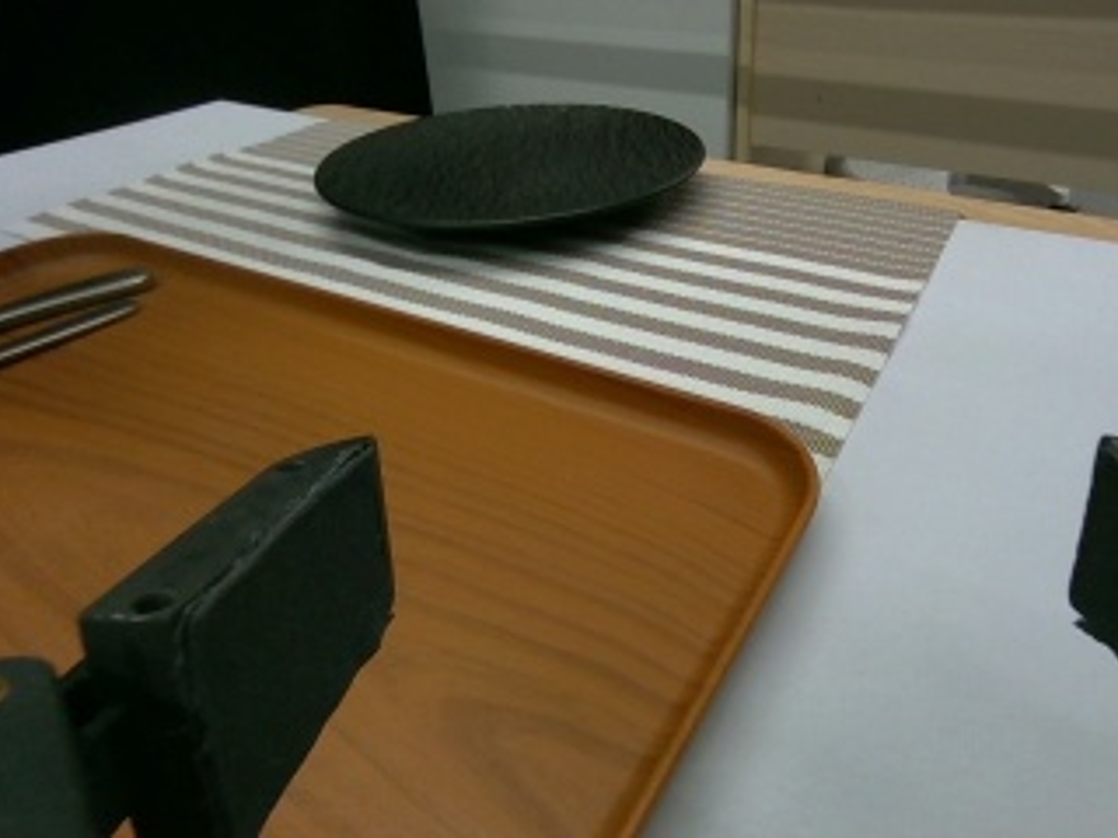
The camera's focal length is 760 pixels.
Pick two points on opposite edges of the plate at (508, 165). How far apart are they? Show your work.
True size ≈ 20.4 cm
Edges: (316, 186), (705, 147)
Apparent size = √((705 - 316)² + (186 - 147)²) = 391 px
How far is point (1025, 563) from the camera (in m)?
0.198
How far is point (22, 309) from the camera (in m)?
0.304
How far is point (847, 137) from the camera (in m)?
1.409
